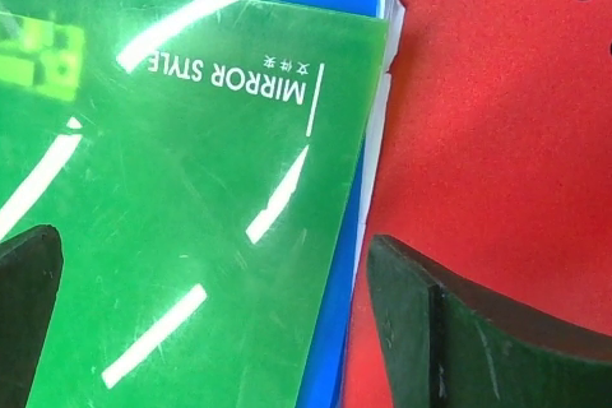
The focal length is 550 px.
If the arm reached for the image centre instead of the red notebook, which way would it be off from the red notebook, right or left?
left
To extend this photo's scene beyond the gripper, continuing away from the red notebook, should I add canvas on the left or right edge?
left
